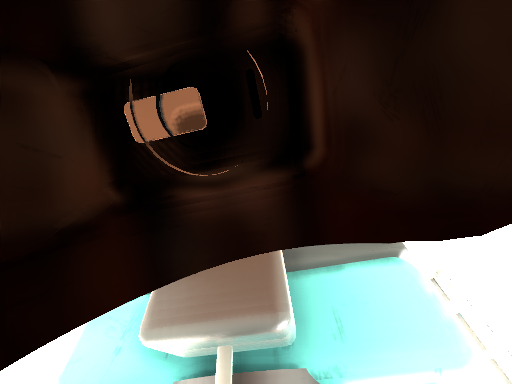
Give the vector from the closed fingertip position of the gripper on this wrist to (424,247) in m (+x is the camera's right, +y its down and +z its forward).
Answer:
(1.998, 0.681, 2.080)

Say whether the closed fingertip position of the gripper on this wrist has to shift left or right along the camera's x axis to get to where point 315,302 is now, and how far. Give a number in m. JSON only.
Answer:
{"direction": "right", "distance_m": 0.024}

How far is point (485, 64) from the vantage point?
0.046 feet

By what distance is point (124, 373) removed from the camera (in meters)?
0.050

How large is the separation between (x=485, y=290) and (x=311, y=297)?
313.9 cm

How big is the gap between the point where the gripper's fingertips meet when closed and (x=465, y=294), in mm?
3485

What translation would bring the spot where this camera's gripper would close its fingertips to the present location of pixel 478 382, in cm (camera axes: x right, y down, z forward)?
(230.2, 198.9, 179.5)

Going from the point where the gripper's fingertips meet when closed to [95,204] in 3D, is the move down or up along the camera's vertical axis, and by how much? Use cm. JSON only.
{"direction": "down", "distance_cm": 2.9}

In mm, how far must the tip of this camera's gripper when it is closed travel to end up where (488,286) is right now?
3034

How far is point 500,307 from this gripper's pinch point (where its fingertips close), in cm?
309.9

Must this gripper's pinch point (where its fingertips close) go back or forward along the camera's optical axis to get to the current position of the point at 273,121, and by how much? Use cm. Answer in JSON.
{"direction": "back", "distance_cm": 9.9}

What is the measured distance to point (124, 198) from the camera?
0.200 feet

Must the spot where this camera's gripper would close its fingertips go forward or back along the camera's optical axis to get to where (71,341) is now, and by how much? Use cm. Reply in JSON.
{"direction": "forward", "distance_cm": 165.8}

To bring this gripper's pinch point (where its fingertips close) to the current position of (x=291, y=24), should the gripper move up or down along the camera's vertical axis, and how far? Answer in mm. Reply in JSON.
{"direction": "up", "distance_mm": 16}

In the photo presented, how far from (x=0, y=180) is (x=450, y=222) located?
0.224 ft

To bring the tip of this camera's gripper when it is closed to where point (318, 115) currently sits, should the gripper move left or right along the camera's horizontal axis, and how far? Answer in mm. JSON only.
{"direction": "right", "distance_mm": 25}

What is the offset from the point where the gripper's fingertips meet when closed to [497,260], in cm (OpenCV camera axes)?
(215.0, 63.3, 152.3)

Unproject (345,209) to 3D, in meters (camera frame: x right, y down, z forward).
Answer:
(0.012, 0.002, 0.026)

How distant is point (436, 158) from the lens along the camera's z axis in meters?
0.019

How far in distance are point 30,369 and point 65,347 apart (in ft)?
0.767
